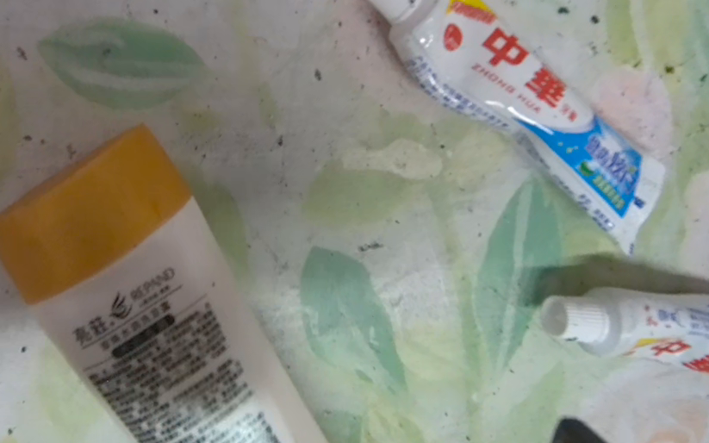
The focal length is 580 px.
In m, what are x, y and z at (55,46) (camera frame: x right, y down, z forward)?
(-0.067, -0.036, 0.118)

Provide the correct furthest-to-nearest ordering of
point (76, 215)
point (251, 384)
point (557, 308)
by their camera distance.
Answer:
point (557, 308)
point (251, 384)
point (76, 215)

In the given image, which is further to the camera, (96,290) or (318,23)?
(318,23)

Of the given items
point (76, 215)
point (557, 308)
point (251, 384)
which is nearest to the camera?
point (76, 215)

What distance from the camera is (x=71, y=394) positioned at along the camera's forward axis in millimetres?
140

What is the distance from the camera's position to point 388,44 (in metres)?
0.148

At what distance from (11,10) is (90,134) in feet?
0.100

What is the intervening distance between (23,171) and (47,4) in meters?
0.036

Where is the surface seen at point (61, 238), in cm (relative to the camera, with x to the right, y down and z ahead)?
(-6.1, 0.3, 11.5)

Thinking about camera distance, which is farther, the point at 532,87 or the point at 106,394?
the point at 532,87

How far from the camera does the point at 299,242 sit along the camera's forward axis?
0.152m

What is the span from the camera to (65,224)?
115mm

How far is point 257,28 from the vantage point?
0.134 metres

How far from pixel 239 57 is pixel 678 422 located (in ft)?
0.604

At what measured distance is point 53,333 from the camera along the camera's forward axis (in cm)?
12.0

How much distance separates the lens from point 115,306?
0.119 meters

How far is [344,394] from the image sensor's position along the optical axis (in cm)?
16.9

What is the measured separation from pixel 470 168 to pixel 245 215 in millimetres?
64

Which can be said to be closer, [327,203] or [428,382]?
[327,203]

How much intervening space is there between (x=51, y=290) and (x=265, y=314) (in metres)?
0.055

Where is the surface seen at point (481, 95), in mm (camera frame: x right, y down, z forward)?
(30, -30, 147)

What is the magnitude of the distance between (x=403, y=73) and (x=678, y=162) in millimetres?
95

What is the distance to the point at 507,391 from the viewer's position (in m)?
0.190
